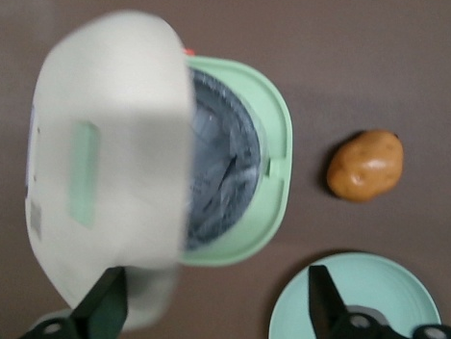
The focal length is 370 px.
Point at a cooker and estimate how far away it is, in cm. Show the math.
Pixel: (110, 149)
Edge pixels: (146, 323), (170, 26)
Size in pixels = √((170 − 146)² + (323 − 26)²) = 298 px
True size ≈ 12.4 cm
Distance = focal length × true size ÷ size in pixels = 370 × 12.4 ÷ 298 = 15.4 cm
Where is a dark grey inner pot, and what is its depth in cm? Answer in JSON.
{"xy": [221, 159], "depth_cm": 27.6}
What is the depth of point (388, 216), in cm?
44.4
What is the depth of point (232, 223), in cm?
27.5
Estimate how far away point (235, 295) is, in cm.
44.6
